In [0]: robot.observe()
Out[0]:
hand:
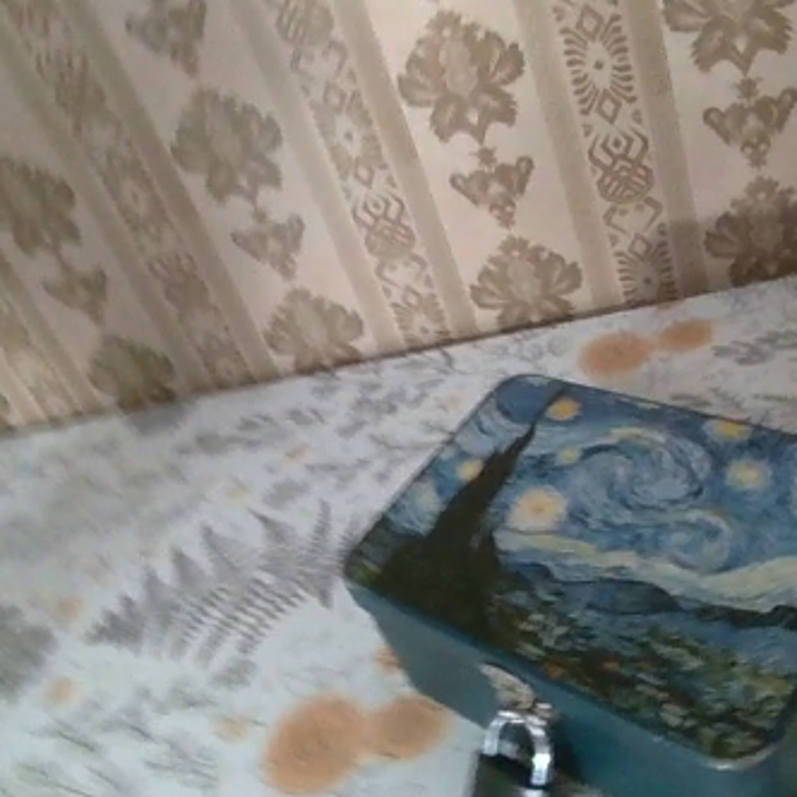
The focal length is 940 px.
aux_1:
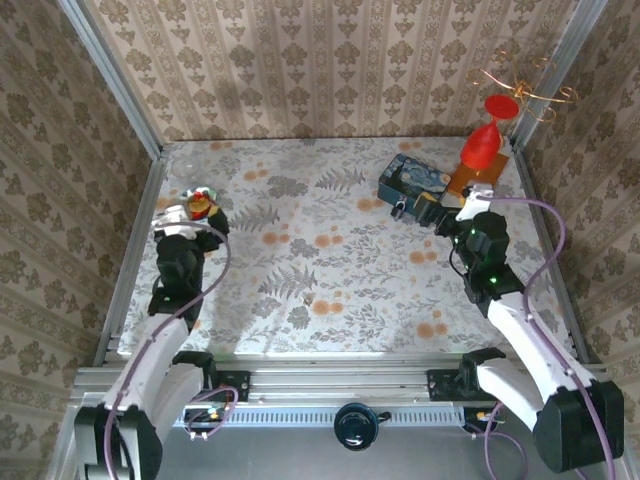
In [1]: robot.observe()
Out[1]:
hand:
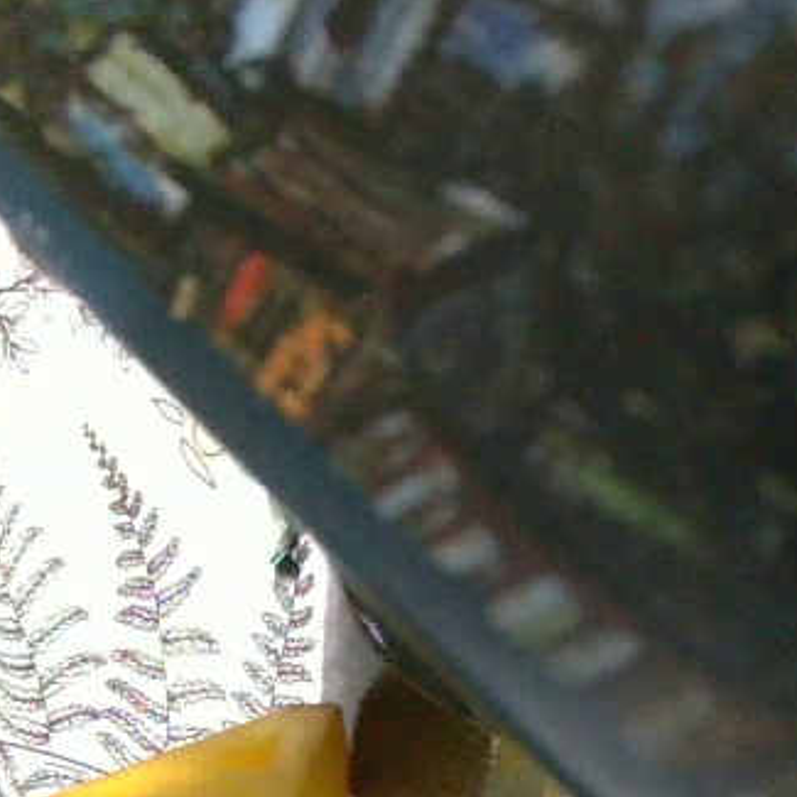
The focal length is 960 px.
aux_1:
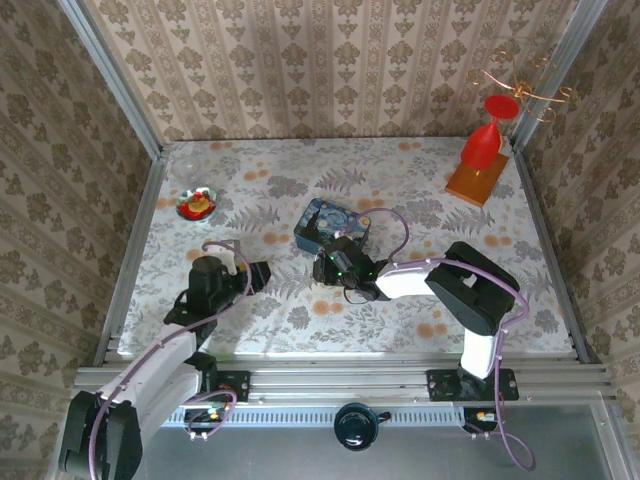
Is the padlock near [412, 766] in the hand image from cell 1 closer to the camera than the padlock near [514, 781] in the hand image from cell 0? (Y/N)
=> Y.
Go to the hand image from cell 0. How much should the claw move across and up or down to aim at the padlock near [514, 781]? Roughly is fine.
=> Right 4 cm, down 19 cm.
